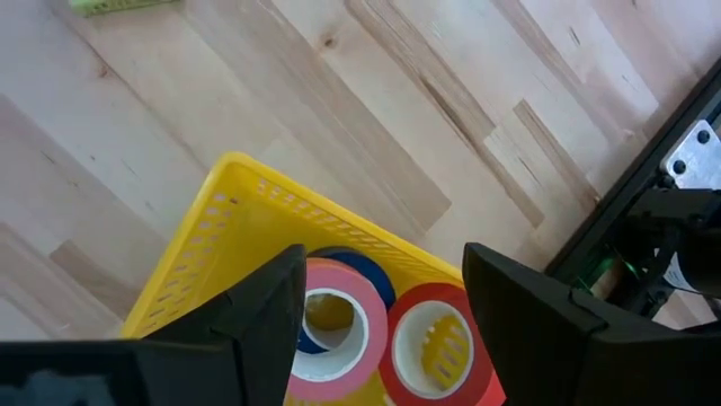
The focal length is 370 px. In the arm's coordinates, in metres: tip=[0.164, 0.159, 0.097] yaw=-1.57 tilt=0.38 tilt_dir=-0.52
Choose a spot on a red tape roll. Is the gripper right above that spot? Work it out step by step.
Red tape roll: at (434, 300)
Spot straight below the gripper: (344, 231)
Gap right in the picture: about 0.039 m
Gap up in the picture: about -0.031 m
Picture right, in the arm's axes = (cos(yaw), sin(yaw)) = (cos(-1.57), sin(-1.57)) = (0.001, -1.000)
Picture up, in the arm's axes = (-sin(yaw), cos(yaw)) = (1.000, 0.001)
Move = gap right * picture right + gap up * picture up = 0.039 * (0.001, -1.000) + (-0.031) * (1.000, 0.001) = (-0.031, -0.039) m
New position = tip + move = (0.164, 0.159) + (-0.031, -0.039) = (0.133, 0.120) m
Distance to move = sqrt((-0.031)^2 + (-0.039)^2) = 0.050 m
Lined up (within 0.02 m)? 0.050 >= 0.02, so no
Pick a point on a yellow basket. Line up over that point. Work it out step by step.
Yellow basket: at (254, 214)
Spot straight below the gripper: (344, 231)
Gap right in the picture: about -0.049 m
Gap up in the picture: about 0.009 m
Picture right, in the arm's axes = (cos(yaw), sin(yaw)) = (cos(-1.57), sin(-1.57)) = (0.001, -1.000)
Picture up, in the arm's axes = (-sin(yaw), cos(yaw)) = (1.000, 0.001)
Move = gap right * picture right + gap up * picture up = -0.049 * (0.001, -1.000) + 0.009 * (1.000, 0.001) = (0.009, 0.049) m
New position = tip + move = (0.164, 0.159) + (0.009, 0.049) = (0.173, 0.208) m
Distance to move = sqrt(0.009^2 + 0.049^2) = 0.050 m
Lined up already (within 0.02 m)? 0.050 >= 0.02, so no
